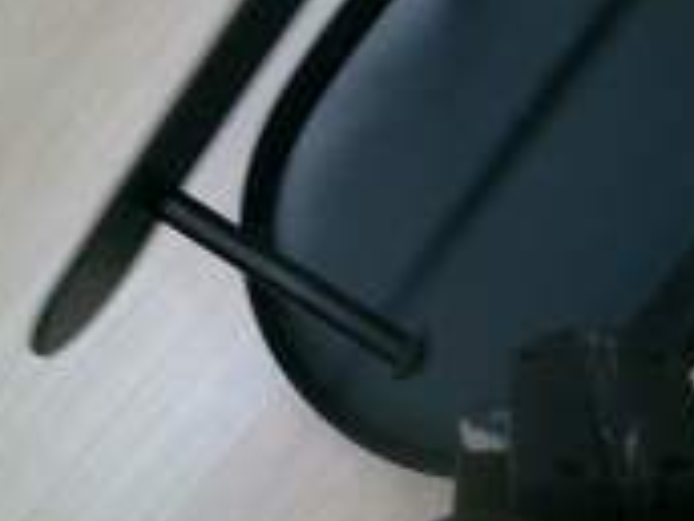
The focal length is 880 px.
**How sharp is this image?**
Rather blurry and soft

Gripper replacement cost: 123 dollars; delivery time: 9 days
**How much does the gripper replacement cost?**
The gripper replacement costs 123 dollars.

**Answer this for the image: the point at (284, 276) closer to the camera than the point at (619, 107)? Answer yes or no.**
yes

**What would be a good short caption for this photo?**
Dark rounded object on pale wood

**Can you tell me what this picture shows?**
It shows a dark, rounded object with a black bar attached by a thin rod, on a pale wood-grain surface, with part of a black gripper at the lower right.

